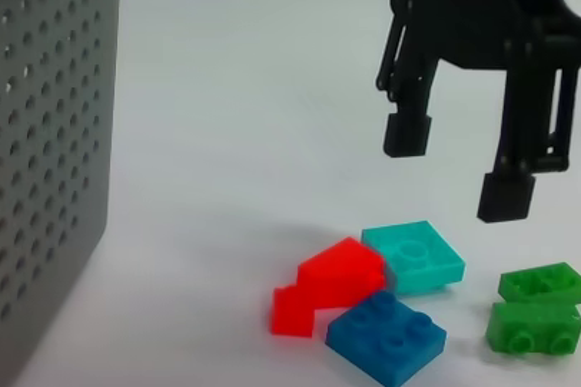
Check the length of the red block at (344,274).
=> Best guess, 33 mm.
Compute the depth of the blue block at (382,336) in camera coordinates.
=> Maybe 309 mm.
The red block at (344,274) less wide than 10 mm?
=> No
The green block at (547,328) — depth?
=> Around 319 mm.
